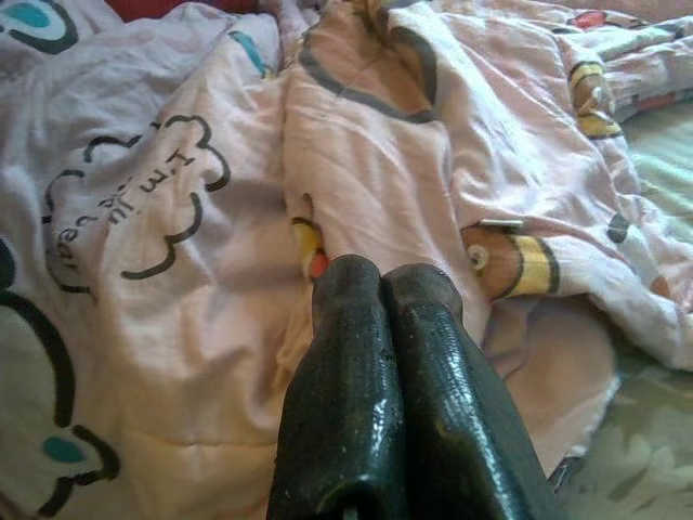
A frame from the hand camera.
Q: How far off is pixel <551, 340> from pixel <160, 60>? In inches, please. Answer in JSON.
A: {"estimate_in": 12.8}
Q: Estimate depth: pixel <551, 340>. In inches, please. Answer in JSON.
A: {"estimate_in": 8.3}
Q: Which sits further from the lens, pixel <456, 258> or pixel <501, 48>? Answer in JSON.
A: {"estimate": "pixel <501, 48>"}
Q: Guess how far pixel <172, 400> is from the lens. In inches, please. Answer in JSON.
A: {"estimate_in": 8.5}
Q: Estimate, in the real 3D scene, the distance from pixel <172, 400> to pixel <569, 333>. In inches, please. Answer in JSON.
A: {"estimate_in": 7.7}
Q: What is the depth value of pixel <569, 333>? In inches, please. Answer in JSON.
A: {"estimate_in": 8.2}
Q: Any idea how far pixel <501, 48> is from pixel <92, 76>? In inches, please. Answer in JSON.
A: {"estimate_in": 12.2}
